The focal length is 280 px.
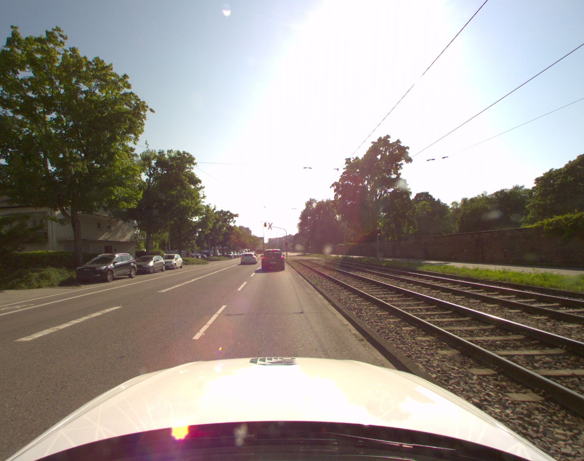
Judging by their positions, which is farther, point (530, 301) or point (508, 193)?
point (508, 193)

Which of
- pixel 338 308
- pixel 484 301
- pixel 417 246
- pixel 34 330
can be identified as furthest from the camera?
pixel 417 246

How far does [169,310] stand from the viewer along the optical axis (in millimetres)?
6811

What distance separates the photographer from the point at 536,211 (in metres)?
58.3

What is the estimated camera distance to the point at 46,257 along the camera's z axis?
18844 mm

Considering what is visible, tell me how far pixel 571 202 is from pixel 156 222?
6499 cm

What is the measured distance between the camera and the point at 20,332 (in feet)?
16.3

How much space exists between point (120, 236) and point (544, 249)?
39.9 meters

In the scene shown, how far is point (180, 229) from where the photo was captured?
3789 centimetres

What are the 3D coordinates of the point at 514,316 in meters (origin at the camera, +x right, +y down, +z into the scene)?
(4.70, 1.84, 6.32)

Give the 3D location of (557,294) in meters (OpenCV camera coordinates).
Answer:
(7.63, 1.86, 8.73)

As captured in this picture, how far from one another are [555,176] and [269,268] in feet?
206

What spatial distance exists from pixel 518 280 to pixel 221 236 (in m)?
54.3

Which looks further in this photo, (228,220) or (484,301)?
(228,220)

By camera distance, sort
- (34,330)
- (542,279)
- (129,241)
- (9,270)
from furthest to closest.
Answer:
(129,241)
(9,270)
(542,279)
(34,330)

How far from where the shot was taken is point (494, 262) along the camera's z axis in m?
19.3

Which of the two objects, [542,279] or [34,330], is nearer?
[34,330]

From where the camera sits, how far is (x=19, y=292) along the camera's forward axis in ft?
38.0

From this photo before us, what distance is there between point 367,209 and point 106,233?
3443 centimetres

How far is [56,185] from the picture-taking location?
53.3ft

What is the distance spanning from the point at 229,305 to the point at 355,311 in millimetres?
3317

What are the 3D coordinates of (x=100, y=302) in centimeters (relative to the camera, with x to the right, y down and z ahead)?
(-605, 221, 819)

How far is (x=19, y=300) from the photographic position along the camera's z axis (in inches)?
386
